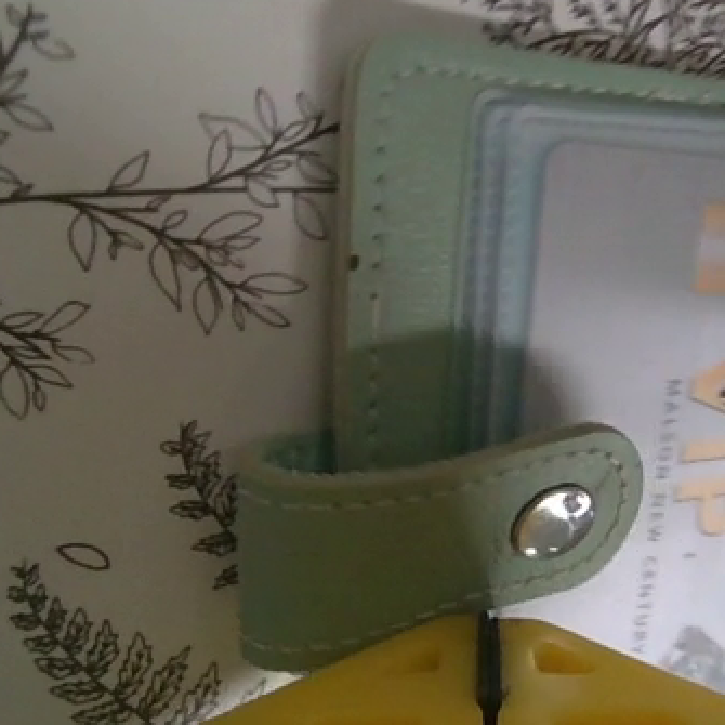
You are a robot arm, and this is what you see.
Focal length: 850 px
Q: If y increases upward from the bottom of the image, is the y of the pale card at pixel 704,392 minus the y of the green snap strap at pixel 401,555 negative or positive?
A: positive
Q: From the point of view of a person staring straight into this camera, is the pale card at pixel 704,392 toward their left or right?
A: left
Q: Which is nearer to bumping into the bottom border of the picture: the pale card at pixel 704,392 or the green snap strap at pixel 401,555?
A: the green snap strap
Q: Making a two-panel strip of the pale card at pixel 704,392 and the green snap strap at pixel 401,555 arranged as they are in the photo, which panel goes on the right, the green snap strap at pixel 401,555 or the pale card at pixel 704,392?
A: the pale card
